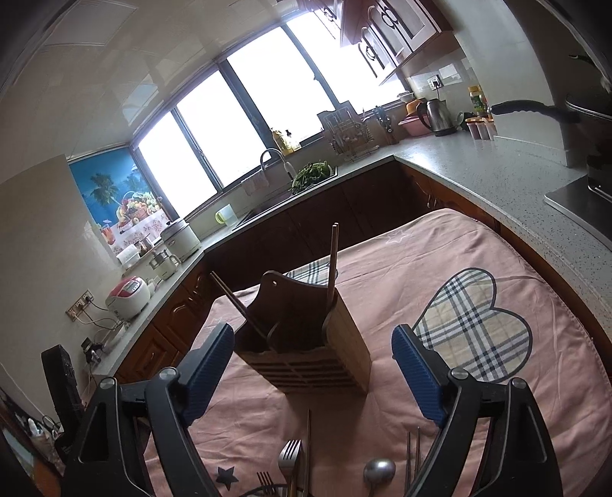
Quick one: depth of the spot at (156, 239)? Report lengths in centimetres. The spot at (156, 239) sits about 185.3 cm away.
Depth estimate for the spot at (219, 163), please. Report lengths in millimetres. The camera is 1956 mm from the spot at (219, 163).
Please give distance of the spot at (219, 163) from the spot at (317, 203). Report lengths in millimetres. Approximately 1226 mm.
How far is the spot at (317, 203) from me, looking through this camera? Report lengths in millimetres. 1350 mm.
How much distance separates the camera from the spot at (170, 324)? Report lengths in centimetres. About 108.0 cm.
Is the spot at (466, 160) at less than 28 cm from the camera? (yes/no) No
